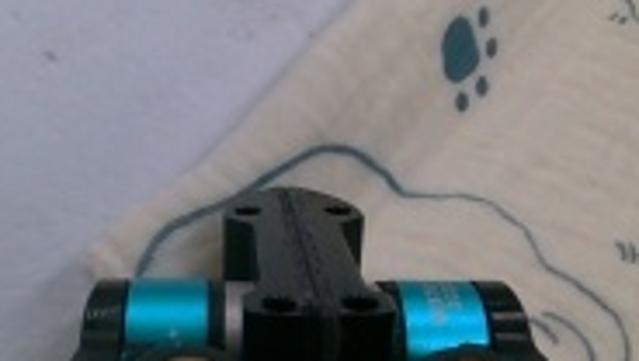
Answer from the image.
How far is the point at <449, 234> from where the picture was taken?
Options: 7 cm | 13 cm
13 cm
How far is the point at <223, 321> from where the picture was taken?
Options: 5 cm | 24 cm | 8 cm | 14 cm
8 cm
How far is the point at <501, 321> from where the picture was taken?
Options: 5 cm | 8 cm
8 cm
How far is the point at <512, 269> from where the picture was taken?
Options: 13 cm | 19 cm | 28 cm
13 cm
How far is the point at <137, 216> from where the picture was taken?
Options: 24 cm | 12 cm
12 cm
